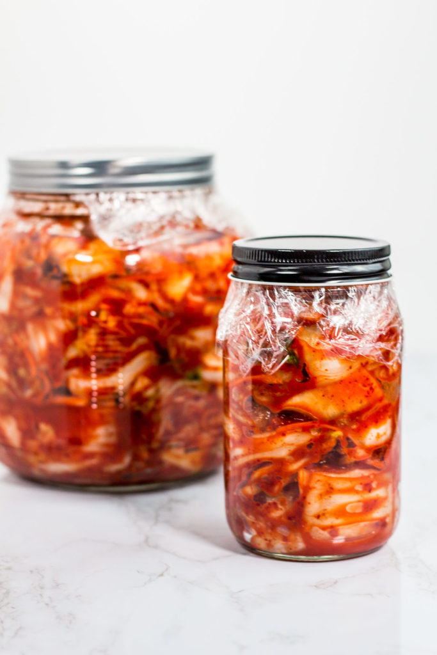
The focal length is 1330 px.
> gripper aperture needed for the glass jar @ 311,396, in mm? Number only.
94
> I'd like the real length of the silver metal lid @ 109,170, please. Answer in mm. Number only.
126
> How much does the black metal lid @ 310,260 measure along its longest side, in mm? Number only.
83
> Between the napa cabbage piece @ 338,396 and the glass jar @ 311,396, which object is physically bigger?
glass jar
